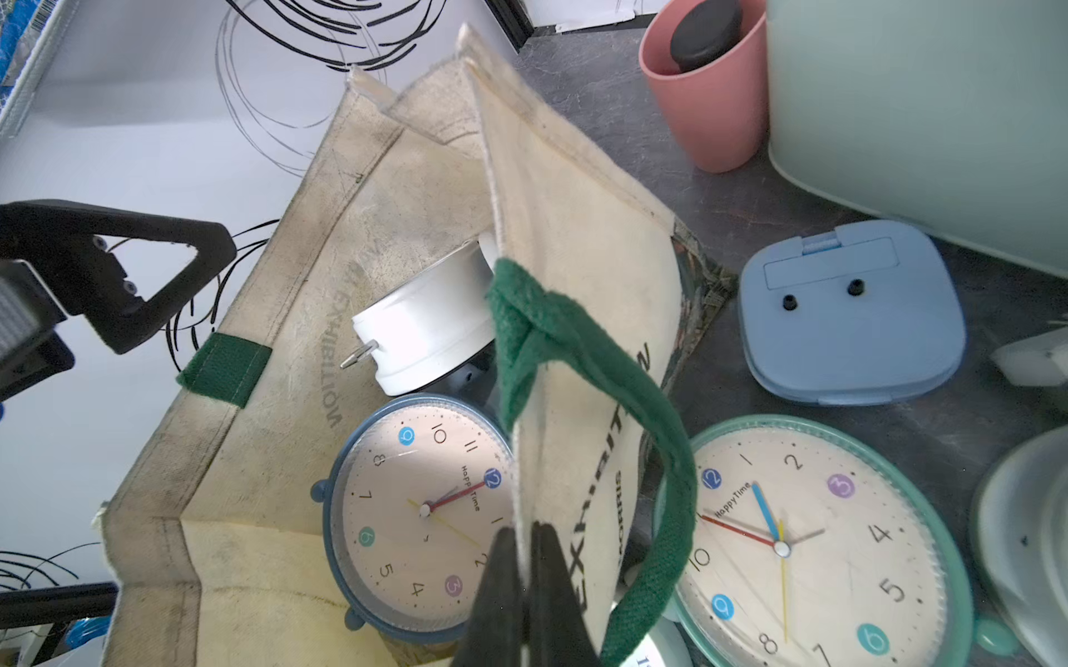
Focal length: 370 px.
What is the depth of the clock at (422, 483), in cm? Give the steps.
True size ≈ 14.0 cm
Edges: (356, 628), (460, 400)
Apparent size = √((460 - 356)² + (628 - 400)²) = 251 px
Distance from the camera = focal length · true size / apparent size = 370 · 14.0 / 251 = 20.6 cm
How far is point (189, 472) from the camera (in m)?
0.211
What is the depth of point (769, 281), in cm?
22.3
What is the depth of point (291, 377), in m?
0.246
